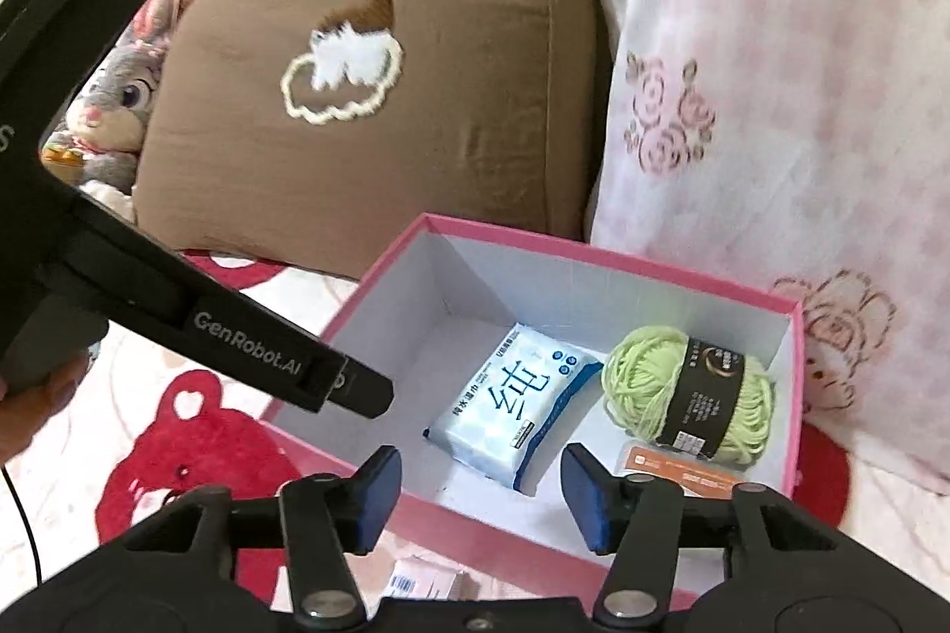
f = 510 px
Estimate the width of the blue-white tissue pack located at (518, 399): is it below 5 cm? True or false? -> false
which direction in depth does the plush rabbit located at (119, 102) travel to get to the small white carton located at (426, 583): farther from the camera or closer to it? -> closer
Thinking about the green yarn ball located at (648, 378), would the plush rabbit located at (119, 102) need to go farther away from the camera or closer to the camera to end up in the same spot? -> closer
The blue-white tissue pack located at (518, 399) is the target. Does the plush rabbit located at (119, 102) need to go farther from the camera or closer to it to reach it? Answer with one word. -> closer
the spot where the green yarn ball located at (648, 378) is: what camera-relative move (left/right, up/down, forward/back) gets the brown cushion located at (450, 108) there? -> right: 13 cm, down: 19 cm and back: 2 cm
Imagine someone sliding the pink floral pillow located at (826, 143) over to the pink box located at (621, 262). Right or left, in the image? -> left
